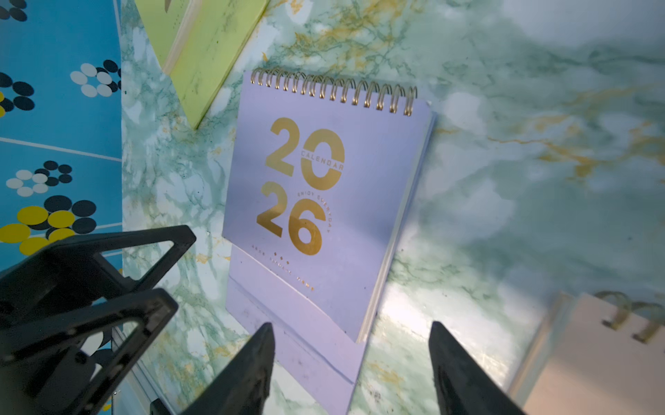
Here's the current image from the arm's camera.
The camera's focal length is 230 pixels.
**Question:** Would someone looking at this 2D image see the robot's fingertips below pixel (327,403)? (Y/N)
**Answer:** N.

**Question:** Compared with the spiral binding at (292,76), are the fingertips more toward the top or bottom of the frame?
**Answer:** Bottom.

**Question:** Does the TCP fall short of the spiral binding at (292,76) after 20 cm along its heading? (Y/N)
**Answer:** N.

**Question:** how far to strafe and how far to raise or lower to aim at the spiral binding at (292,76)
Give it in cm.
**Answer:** Left 4.2 cm / up 9.0 cm.

